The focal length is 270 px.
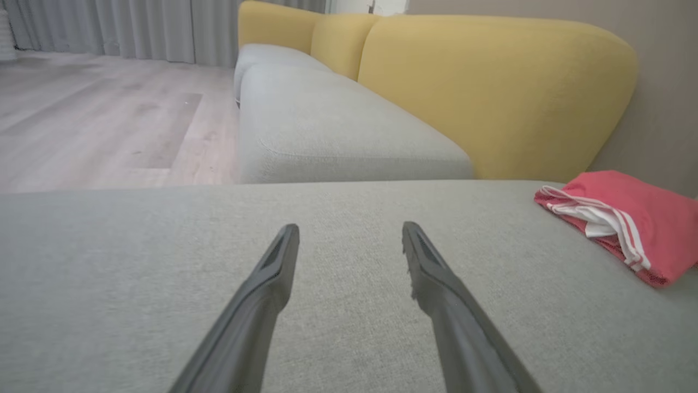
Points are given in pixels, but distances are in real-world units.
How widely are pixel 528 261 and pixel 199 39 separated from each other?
151.94 inches

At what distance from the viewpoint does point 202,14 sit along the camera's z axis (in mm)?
2857

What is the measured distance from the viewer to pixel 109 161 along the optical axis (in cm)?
100.1

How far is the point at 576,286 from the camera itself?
24.3 cm

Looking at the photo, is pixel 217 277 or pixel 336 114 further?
pixel 336 114

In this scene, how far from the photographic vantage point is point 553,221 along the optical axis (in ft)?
1.17

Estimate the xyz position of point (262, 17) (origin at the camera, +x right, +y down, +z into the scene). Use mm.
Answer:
(-769, -1701, 2326)

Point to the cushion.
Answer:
(163,273)

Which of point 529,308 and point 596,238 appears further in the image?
point 596,238

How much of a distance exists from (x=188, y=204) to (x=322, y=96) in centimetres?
67.1

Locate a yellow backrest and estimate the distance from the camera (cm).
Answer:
(491,92), 70.4 cm

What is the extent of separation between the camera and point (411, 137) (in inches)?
26.50

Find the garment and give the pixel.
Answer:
(643, 218)

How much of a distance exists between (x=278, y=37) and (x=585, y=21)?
7.800ft

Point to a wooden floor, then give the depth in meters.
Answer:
(82, 119), 1.279 meters

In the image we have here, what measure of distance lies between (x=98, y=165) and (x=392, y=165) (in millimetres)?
1109

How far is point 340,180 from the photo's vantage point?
55.5 cm

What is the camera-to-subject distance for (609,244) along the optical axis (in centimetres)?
31.5

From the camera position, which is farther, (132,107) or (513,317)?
(132,107)

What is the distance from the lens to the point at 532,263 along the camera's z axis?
26.1 centimetres

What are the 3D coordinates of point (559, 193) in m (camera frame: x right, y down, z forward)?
(0.299, -0.021, 0.369)
